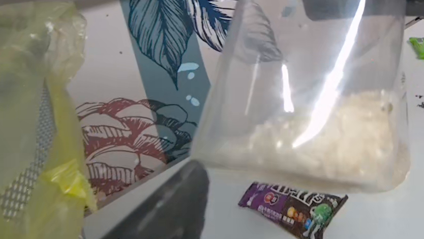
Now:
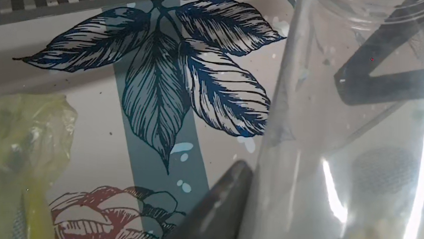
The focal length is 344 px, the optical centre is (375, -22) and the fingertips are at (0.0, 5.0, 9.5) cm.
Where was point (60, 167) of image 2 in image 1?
[76, 65]
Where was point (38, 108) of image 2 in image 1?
[51, 9]
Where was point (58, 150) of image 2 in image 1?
[73, 51]
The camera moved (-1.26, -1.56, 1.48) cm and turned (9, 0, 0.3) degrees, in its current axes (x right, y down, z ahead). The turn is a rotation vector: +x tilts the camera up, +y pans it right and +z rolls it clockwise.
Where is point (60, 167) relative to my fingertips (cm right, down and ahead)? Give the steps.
Match in image 1: (76, 65)
Lens distortion: small, but non-square pixels can throw off triangulation
Depth ≈ 21.6 cm
Right of the camera ≈ -19.9 cm
Down from the camera ≈ 11.2 cm
Offset = (right, down, depth) - fingertips = (-19.9, 11.2, 21.6) - (0.0, 5.0, 9.5) = (-19.9, 6.2, 12.1) cm
Would the fingertips close on that exact spot? no
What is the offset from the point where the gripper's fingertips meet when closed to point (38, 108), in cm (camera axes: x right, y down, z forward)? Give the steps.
Match in image 1: (51, 9)
Lens distortion: small, but non-square pixels can throw off triangulation
Depth ≈ 19.7 cm
Right of the camera ≈ -19.4 cm
Down from the camera ≈ 7.0 cm
Offset = (right, down, depth) - fingertips = (-19.4, 7.0, 19.7) - (0.0, 5.0, 9.5) = (-19.4, 2.0, 10.2) cm
Would the fingertips close on that exact spot? no
